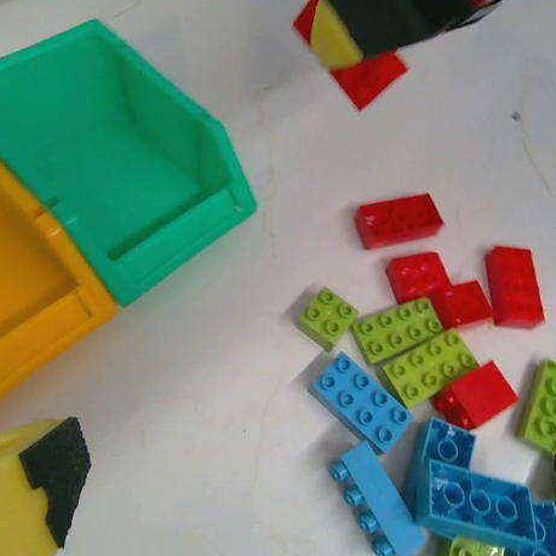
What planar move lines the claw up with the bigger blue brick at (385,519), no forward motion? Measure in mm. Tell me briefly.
41 mm to the right and 174 mm down, roughly.

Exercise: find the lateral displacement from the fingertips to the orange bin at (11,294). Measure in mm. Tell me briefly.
207 mm to the left.

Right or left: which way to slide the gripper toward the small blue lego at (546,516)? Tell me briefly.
My answer: right.

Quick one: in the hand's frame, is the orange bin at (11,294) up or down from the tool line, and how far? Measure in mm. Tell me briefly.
Move 87 mm down.

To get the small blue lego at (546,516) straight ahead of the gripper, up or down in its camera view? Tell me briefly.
Should be down.

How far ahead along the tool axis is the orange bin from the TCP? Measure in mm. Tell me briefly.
Looks like 212 mm.

